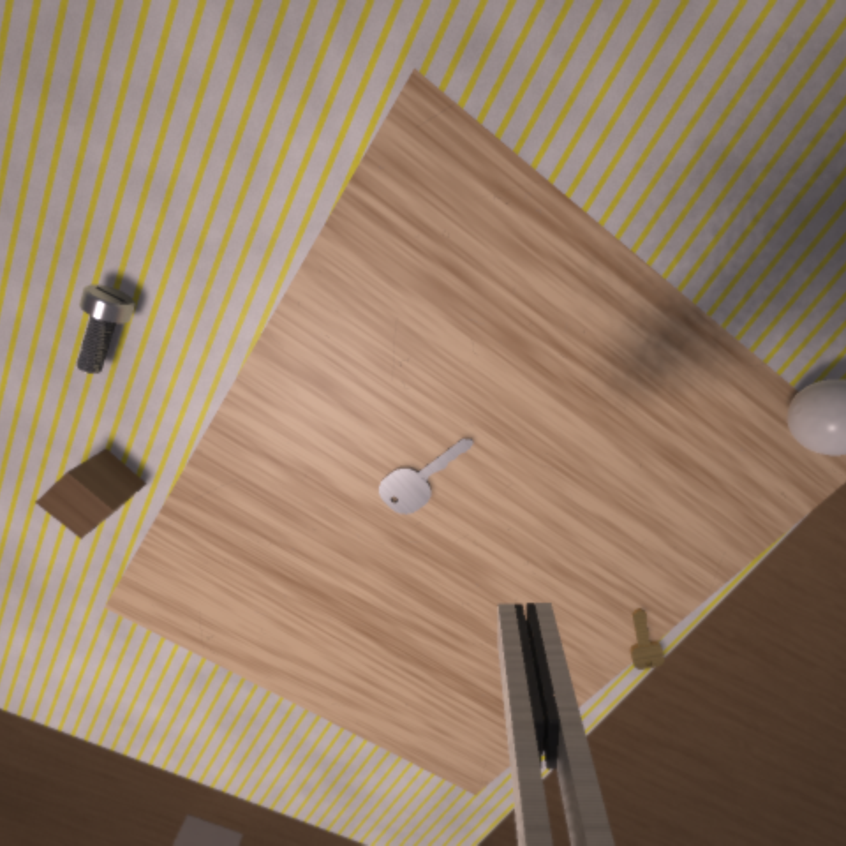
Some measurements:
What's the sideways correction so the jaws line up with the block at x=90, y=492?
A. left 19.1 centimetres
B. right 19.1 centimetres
A. left 19.1 centimetres
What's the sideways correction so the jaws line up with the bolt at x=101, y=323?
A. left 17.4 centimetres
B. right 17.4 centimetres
A. left 17.4 centimetres
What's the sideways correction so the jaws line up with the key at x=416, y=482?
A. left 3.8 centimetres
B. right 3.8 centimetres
A. left 3.8 centimetres
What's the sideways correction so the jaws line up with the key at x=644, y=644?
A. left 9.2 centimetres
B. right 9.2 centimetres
B. right 9.2 centimetres
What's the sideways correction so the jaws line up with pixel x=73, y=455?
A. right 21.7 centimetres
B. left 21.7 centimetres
B. left 21.7 centimetres
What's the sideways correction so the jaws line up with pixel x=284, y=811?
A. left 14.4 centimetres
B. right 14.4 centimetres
A. left 14.4 centimetres
